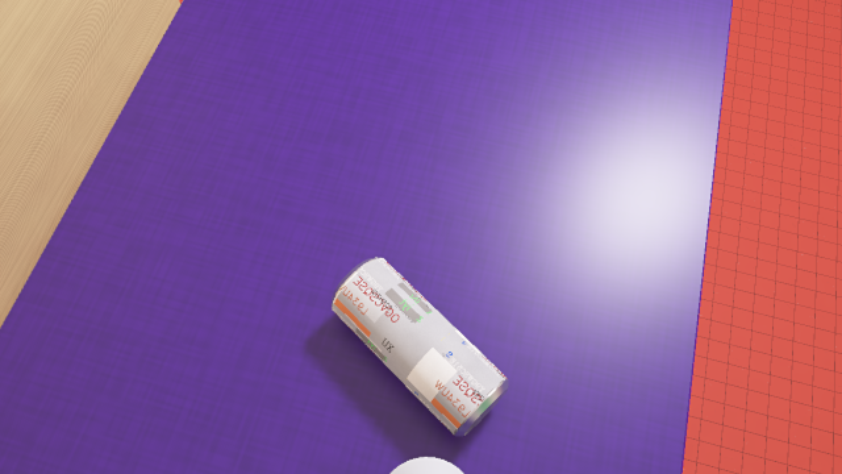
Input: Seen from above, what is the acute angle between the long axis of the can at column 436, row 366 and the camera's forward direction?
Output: About 46°.
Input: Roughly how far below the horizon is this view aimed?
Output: About 65°.
